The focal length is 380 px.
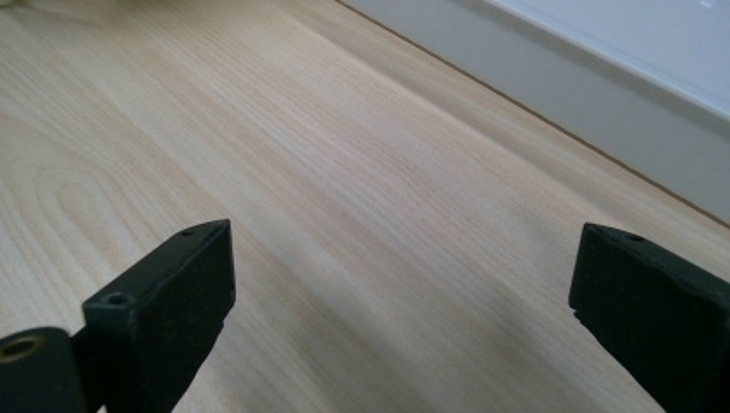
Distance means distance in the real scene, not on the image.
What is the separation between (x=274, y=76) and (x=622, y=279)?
5.53 inches

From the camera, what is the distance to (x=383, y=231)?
0.416 ft

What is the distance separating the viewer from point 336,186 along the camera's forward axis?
135mm

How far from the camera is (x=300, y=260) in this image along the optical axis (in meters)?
0.12

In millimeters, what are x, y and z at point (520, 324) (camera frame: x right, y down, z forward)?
(47, 36, 113)

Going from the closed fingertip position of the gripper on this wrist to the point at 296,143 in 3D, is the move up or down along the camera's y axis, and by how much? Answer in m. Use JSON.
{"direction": "up", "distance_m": 0.030}

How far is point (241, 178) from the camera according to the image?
13.8cm

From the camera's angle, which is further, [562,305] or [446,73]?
[446,73]

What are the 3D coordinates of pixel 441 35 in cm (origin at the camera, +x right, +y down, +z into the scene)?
(2.9, -6.5, 14.2)

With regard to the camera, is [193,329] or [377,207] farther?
[377,207]

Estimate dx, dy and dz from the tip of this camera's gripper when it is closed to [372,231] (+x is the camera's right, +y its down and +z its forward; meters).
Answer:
(-0.006, 0.002, 0.015)

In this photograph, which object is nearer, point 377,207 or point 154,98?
point 377,207

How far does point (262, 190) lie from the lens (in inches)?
5.34

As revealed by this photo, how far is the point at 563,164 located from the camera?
0.13 metres

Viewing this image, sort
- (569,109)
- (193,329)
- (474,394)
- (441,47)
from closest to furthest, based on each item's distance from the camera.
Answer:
(193,329) < (474,394) < (569,109) < (441,47)

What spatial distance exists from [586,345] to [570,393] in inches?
0.58

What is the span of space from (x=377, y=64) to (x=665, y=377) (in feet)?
0.45

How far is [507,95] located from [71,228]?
168 millimetres

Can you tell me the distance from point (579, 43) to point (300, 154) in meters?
0.10

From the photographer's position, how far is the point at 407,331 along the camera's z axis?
113mm

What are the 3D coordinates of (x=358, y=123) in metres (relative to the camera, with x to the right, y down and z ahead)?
(-0.002, -0.032, 0.146)

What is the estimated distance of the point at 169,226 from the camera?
0.431ft

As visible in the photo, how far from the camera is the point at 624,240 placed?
0.08m

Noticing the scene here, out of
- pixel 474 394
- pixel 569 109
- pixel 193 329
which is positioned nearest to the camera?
pixel 193 329

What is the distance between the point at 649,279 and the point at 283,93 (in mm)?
135

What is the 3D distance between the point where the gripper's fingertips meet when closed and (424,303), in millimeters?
26

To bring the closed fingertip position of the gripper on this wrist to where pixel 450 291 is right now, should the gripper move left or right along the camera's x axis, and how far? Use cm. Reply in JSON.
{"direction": "right", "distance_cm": 1.8}
